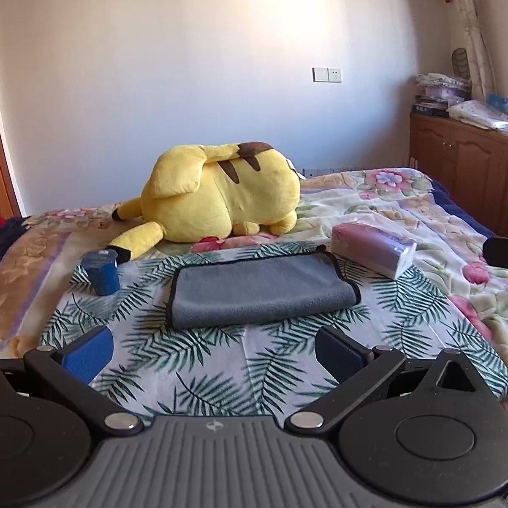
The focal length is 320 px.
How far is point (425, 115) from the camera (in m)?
1.375
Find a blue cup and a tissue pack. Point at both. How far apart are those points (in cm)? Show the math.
Blue cup: at (101, 273), depth ≈ 50.4 cm
Tissue pack: at (373, 248), depth ≈ 50.5 cm
Gap across the image ≈ 47.1 cm
Depth gap = 50.5 − 50.4 = 0.1 cm
Total distance = √(gap across the image² + depth gap²) = √(47.1² + 0.1²) = 47.1 cm
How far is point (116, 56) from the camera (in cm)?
133.3
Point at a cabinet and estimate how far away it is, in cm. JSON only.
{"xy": [479, 165], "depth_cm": 105.3}
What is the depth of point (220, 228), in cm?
70.9
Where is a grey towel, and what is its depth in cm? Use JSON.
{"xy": [262, 291], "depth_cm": 48.7}
